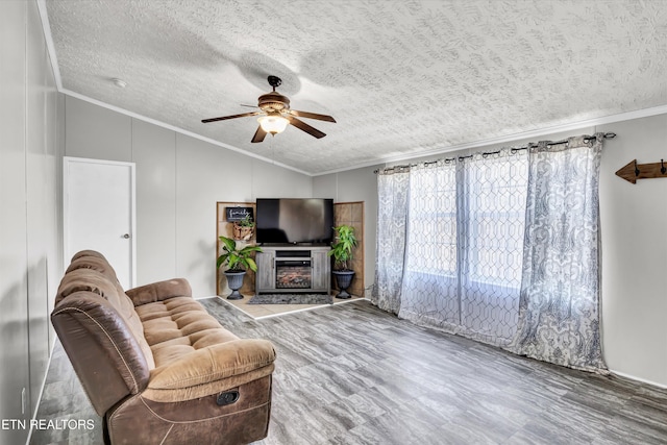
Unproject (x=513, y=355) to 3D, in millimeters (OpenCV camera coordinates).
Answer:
(1778, 1319, 3180)

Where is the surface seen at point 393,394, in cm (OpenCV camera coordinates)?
(46, 131, 246)

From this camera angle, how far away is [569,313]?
294 cm

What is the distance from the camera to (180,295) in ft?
11.0

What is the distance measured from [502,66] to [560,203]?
4.81 ft

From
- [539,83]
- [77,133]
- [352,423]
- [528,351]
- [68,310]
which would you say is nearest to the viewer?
[68,310]

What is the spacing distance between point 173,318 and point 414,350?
7.54 feet

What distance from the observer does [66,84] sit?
4.04 m

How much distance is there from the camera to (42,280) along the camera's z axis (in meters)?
2.53

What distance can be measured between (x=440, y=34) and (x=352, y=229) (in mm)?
3662

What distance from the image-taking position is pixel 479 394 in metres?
2.46

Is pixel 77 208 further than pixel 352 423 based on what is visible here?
Yes

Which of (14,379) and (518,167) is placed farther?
(518,167)

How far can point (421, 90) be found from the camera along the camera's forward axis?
9.38 feet

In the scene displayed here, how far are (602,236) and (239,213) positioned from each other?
4955 millimetres

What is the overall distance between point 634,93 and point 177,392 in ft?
11.9

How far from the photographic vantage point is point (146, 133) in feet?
15.9

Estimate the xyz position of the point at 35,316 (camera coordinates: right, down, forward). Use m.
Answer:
(-2.06, 0.65, 2.22)

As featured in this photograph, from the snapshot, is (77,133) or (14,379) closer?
(14,379)

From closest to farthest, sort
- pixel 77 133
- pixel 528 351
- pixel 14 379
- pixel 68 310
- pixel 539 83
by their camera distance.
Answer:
pixel 68 310
pixel 14 379
pixel 539 83
pixel 528 351
pixel 77 133

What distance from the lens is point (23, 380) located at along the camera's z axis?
1790 millimetres

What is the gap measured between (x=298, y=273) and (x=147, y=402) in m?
4.05

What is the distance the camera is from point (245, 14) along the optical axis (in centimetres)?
217
